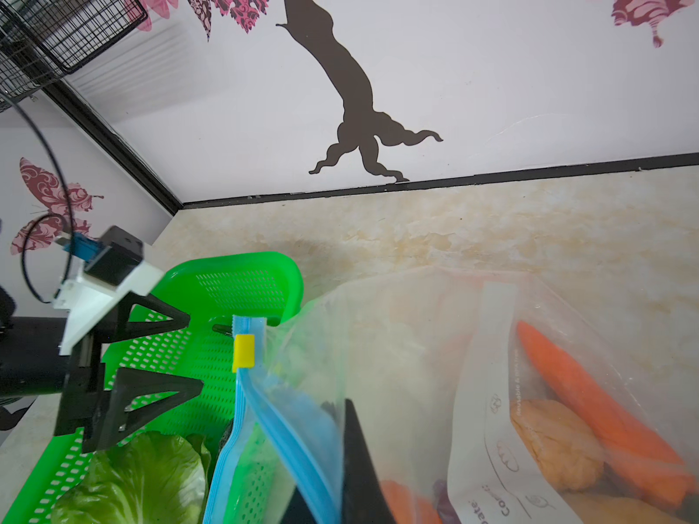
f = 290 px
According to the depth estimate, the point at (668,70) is 32.8 cm from the camera.
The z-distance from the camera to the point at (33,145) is 54.1 cm.
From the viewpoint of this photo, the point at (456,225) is 40.9 cm away.
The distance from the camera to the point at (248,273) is 38.4 cm.
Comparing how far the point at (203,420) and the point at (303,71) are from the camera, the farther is the point at (303,71).
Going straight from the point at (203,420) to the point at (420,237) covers 36.4 cm.
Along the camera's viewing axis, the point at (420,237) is 41.9 cm out.
